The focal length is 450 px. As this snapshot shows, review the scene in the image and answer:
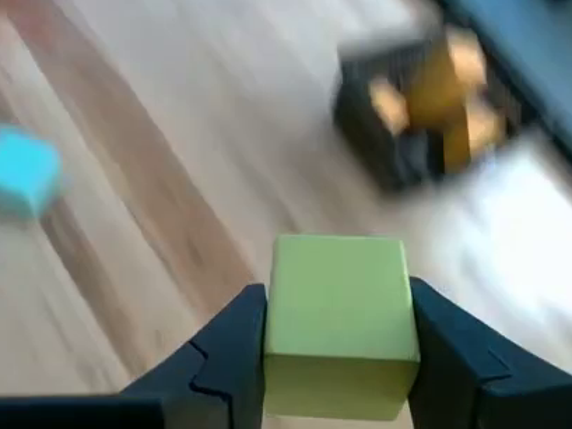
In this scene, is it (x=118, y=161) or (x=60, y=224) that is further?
(x=118, y=161)

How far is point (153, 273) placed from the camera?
0.252m

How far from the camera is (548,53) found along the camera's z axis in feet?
7.430

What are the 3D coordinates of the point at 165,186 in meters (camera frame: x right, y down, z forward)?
(-0.073, -0.017, 0.276)

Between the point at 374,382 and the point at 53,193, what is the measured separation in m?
0.223

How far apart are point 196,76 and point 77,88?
0.079 metres

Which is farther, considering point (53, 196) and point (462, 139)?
point (462, 139)

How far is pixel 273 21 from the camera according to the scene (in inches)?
14.58

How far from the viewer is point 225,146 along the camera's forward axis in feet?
0.996

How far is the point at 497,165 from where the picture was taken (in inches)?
15.70

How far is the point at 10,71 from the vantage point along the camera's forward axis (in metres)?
0.271

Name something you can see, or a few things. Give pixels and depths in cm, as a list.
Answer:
- light green cube (339, 326): 8.6 cm

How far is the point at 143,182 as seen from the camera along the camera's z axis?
0.893 feet

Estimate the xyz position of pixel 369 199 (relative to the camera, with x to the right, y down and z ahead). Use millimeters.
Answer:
(61, -11, 330)

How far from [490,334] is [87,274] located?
8.46 inches

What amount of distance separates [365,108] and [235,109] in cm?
8.9

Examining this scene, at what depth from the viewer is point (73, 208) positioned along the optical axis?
25.1 cm

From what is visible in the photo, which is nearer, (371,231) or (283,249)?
(283,249)
